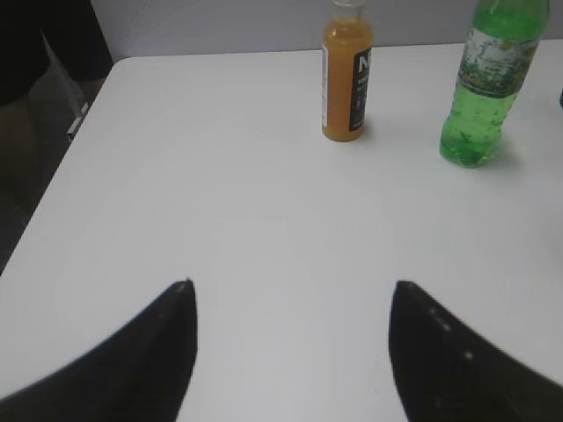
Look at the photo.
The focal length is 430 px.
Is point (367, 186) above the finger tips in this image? Yes
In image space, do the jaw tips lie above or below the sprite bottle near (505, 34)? Below
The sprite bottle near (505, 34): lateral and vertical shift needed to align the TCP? Right 17 centimetres, up 7 centimetres
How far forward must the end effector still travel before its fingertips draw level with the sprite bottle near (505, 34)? Approx. 27 centimetres
